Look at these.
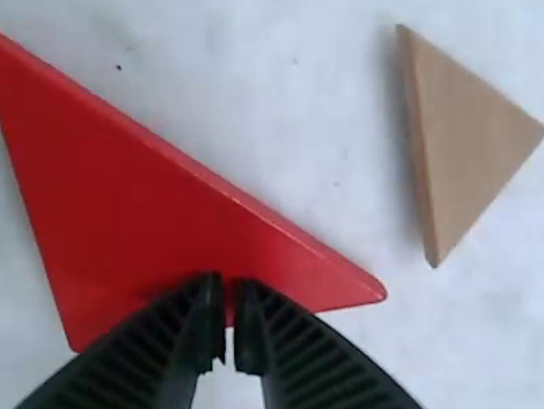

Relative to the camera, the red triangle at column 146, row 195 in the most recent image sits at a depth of 0.115 m.
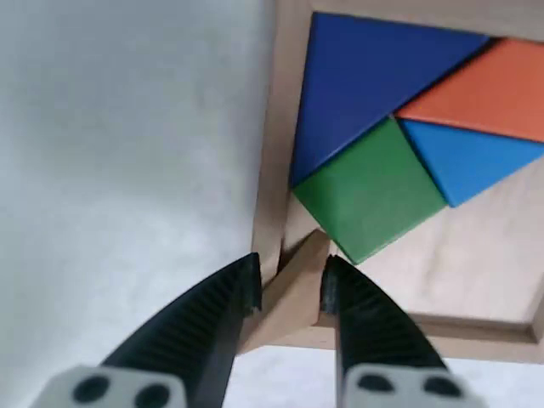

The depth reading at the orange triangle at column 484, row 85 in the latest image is 0.106 m.
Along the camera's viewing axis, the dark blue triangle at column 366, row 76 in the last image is 0.105 m out.
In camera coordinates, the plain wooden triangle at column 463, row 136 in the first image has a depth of 0.112 m.
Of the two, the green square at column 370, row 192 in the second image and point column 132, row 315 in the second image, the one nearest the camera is the green square at column 370, row 192 in the second image.
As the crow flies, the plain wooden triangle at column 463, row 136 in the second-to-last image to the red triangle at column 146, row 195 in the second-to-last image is 0.059 m.
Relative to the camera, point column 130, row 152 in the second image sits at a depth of 0.123 m.
